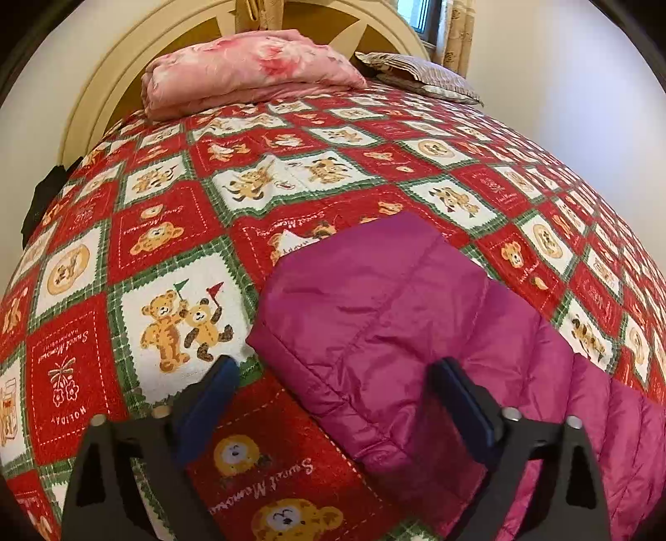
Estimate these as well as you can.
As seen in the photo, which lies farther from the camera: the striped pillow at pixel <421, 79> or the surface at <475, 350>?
the striped pillow at pixel <421, 79>
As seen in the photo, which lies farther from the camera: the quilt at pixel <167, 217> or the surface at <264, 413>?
the quilt at pixel <167, 217>
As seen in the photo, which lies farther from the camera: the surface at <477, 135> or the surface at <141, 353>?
the surface at <477, 135>
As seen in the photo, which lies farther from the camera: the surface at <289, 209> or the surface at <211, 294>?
the surface at <289, 209>
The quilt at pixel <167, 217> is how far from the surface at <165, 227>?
roughly 13 millimetres
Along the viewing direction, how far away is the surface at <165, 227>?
roughly 145 millimetres
